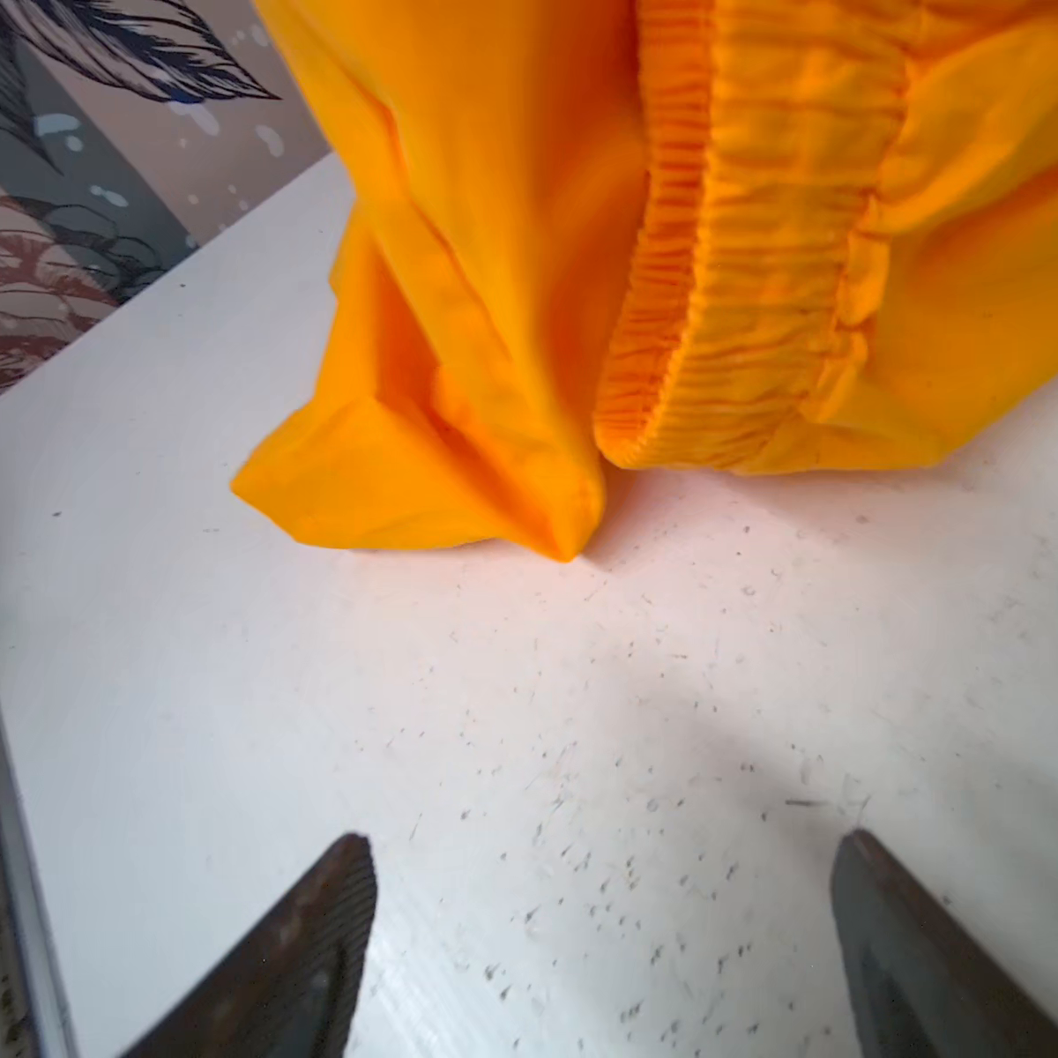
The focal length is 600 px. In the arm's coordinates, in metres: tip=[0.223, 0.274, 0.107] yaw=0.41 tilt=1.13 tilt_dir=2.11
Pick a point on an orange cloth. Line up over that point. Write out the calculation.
Orange cloth: pixel (922, 178)
Where the gripper would land: (687, 917)
Error right in the picture: about 0.072 m
Error up in the picture: about 0.097 m
Picture right, in the arm's axes = (cos(yaw), sin(yaw)) = (cos(0.41), sin(0.41)) = (0.917, 0.399)
Picture up, in the arm's axes = (-sin(yaw), cos(yaw)) = (-0.399, 0.917)
Move = error right * picture right + error up * picture up = 0.072 * (0.917, 0.399) + 0.097 * (-0.399, 0.917) = (0.027, 0.118) m
Goal = tip + move = (0.223, 0.274) + (0.027, 0.118) = (0.250, 0.392) m
Distance to move = sqrt(0.027^2 + 0.118^2) = 0.121 m
Lined up before moving (within 0.02 m)? 0.121 >= 0.02, so no
